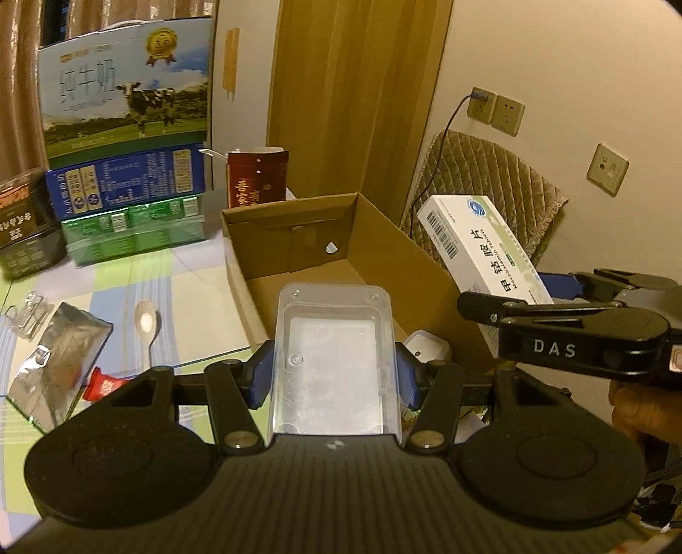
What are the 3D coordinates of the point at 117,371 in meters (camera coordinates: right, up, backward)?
(-0.272, -0.125, -0.317)

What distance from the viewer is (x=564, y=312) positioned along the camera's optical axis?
0.420 feet

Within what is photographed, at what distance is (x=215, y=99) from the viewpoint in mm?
1115

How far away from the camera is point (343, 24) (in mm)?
565

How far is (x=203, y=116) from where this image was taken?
1.313 ft

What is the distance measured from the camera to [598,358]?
96 mm

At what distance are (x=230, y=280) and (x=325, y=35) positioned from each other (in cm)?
56.9

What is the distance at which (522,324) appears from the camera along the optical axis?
0.138m

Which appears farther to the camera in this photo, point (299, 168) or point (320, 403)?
point (299, 168)

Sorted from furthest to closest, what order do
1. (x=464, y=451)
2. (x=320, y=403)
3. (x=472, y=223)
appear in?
(x=472, y=223) > (x=320, y=403) > (x=464, y=451)

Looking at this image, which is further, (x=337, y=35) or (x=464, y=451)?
(x=337, y=35)

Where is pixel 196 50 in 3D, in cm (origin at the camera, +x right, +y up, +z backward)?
(-18.9, 30.1, -32.8)

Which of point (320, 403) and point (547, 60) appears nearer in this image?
point (320, 403)

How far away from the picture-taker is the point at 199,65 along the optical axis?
0.346 meters

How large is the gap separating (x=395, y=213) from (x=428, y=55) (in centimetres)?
52.8

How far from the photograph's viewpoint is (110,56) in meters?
0.272

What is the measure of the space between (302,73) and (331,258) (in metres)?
0.432

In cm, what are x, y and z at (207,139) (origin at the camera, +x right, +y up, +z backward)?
(-19.4, 20.1, -42.9)

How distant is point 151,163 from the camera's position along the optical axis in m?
0.409

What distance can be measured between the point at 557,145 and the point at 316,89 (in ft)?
1.870

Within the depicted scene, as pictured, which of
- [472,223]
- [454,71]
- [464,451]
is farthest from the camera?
[454,71]

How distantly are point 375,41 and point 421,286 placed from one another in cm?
62.8

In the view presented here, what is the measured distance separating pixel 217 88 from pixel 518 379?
1.340 m
